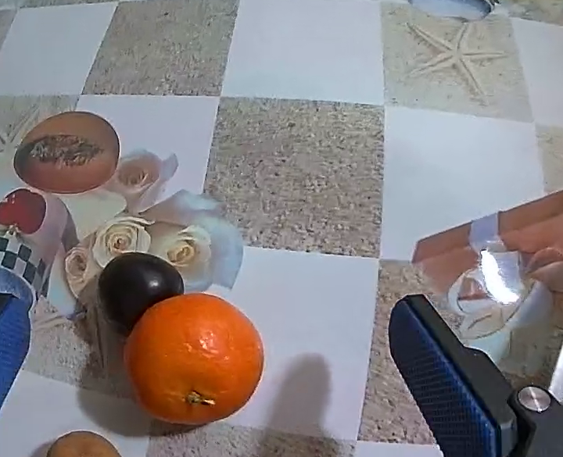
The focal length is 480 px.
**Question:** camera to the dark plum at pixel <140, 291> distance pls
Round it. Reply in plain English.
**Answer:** From the lens, the dark plum at pixel <140, 291> is about 14cm away.

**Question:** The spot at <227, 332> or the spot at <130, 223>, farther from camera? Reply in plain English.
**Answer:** Comparing the spot at <130, 223> and the spot at <227, 332>, the more distant object is the spot at <130, 223>.

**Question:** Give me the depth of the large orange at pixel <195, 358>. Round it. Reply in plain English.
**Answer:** The z-distance from the camera to the large orange at pixel <195, 358> is 12cm.

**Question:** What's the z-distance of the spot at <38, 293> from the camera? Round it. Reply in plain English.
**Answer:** Relative to the camera, the spot at <38, 293> sits at a depth of 17cm.

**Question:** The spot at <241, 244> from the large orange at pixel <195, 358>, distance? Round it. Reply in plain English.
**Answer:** The 3D distance between the spot at <241, 244> and the large orange at pixel <195, 358> comes to 6cm.

